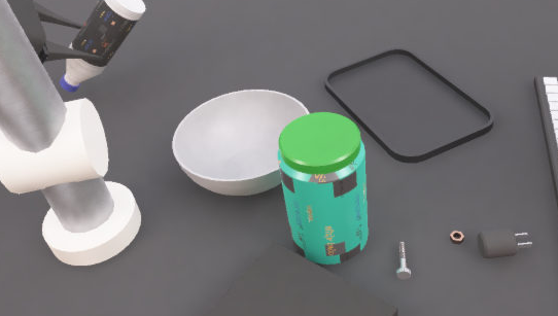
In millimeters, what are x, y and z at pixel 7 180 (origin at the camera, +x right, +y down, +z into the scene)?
(-281, 23, 571)

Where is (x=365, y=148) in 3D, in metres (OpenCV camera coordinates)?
(0.116, -0.012, 0.748)

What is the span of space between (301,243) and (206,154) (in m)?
0.22

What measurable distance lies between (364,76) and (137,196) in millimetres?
389

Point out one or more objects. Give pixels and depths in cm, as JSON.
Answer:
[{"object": "jar", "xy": [324, 186], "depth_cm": 52.9}, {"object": "tray", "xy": [408, 104], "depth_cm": 80.1}, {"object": "bottle", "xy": [102, 34], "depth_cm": 83.7}]

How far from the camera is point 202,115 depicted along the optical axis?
764 mm

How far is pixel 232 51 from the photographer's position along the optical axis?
98.1 cm

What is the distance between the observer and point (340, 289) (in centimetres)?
55.0

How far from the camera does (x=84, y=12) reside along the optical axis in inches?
46.57

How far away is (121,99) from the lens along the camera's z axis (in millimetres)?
916

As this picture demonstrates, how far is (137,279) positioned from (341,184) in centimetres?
27.0

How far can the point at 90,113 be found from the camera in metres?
0.61

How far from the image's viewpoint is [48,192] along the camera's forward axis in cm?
61.0

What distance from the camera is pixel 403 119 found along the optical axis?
2.551ft
